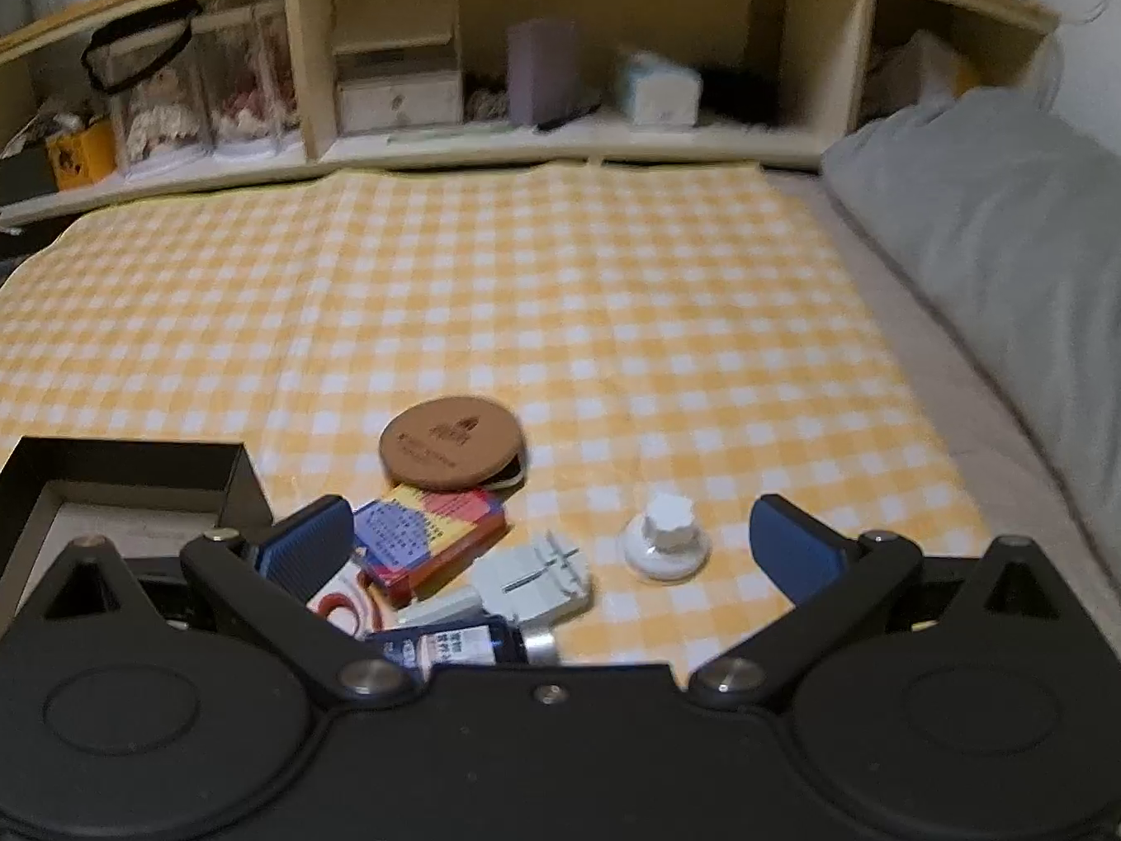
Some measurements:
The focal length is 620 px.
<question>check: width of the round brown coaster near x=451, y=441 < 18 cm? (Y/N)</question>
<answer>Y.</answer>
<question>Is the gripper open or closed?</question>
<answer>The gripper is open.</answer>
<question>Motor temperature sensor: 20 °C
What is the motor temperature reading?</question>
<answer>20 °C</answer>
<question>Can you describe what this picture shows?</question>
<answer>A black gripper with blue finger pads is over a yellow and white checked cloth with a round brown object, a colourful box, a dark blue bottle, a white knob-like item and a black open box on it, with shelves behind and a grey cushion-like item on the right.</answer>
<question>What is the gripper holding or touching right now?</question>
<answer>The gripper doesn't appear to be holding anything between its fingers.</answer>
